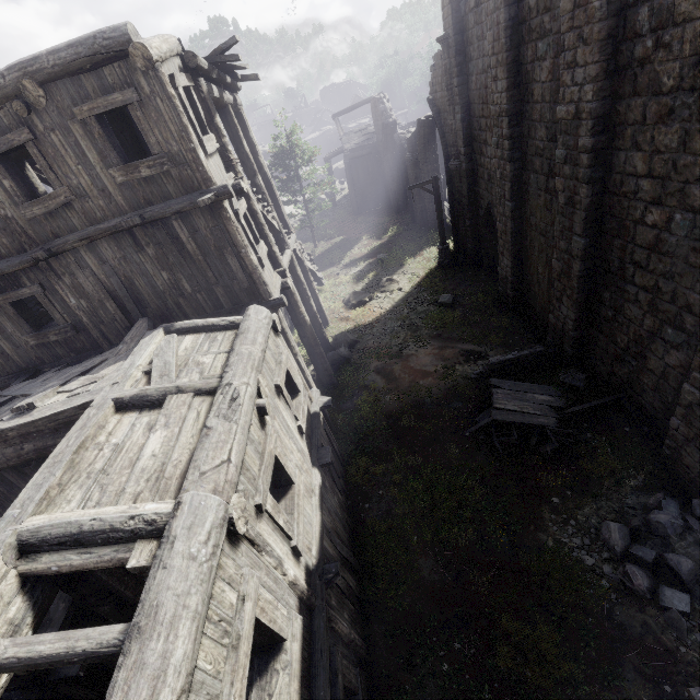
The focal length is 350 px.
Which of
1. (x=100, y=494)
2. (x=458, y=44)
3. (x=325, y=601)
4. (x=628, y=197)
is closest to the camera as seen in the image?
(x=100, y=494)

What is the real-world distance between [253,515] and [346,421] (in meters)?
7.77

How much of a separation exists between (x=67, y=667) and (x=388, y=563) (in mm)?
5780

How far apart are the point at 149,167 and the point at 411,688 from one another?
36.9 ft

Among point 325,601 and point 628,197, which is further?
point 628,197

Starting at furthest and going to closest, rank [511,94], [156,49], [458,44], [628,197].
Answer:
[458,44], [511,94], [628,197], [156,49]

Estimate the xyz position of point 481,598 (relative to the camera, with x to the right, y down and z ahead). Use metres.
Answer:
(2.61, 4.93, 6.93)

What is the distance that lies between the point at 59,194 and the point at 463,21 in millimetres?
15458

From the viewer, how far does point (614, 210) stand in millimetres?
8250

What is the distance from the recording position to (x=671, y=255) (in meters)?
7.04

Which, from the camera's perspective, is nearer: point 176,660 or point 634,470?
point 176,660

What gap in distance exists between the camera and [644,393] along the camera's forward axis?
885cm

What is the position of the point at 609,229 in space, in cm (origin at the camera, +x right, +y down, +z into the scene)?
(634, -295, 855)

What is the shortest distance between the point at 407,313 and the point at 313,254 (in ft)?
41.9

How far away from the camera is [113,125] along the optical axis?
8719 millimetres

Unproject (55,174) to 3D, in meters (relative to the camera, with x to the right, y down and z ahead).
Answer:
(-6.29, -3.75, 7.47)

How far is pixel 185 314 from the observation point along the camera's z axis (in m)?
9.30

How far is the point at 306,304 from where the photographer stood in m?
14.2

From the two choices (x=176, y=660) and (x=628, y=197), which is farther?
(x=628, y=197)

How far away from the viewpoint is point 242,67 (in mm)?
9773

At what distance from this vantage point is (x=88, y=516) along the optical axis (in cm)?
379

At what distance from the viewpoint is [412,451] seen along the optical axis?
10492 mm

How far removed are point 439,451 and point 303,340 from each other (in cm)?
579
